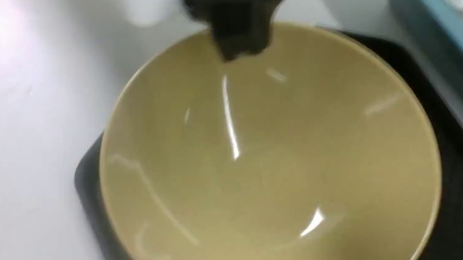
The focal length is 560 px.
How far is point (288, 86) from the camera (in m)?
0.42
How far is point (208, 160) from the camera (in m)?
0.42
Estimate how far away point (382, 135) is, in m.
0.40
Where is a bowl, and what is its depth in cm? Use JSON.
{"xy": [270, 160], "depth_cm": 43.2}
